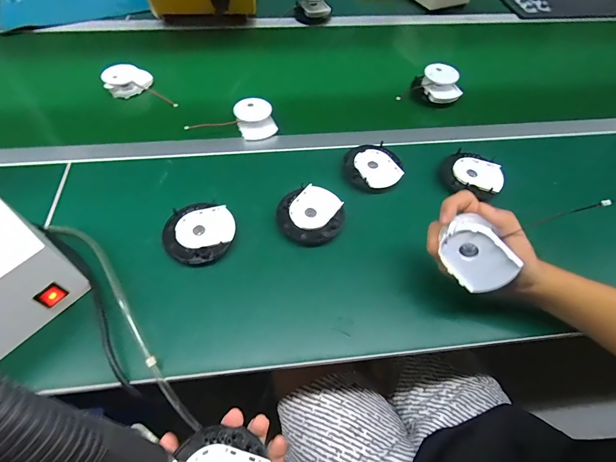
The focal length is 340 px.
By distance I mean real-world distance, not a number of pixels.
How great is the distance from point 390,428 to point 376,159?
0.419 meters

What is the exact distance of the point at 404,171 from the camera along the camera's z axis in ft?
1.749

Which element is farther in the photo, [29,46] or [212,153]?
[29,46]

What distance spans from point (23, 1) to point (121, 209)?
0.828 metres

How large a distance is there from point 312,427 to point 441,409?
19.9 centimetres

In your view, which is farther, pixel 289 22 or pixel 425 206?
pixel 289 22

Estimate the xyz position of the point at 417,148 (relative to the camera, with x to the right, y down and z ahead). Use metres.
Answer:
(0.195, -0.147, 0.600)

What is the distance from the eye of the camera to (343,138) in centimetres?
59.0

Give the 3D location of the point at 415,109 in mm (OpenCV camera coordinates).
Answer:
(214, -243, 672)

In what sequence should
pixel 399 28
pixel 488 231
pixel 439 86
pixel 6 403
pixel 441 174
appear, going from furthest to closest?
pixel 399 28, pixel 439 86, pixel 441 174, pixel 488 231, pixel 6 403

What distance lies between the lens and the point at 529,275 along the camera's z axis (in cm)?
35.4

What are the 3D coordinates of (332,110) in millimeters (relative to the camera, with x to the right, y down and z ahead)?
(51, -252, 707)

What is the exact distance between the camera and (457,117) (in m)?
0.681

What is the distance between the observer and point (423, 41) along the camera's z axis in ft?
3.040

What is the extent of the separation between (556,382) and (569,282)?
1.001 m

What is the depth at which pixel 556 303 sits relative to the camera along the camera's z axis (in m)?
0.373

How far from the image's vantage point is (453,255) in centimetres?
36.6

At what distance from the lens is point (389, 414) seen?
1.770 ft

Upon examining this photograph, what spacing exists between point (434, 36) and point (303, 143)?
2.003ft

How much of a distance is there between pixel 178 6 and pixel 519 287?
0.898 meters

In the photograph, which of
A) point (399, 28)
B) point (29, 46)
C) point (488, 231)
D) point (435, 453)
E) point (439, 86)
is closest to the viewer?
point (488, 231)

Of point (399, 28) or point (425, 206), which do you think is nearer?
point (425, 206)

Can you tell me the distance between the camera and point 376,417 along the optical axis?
0.518 m
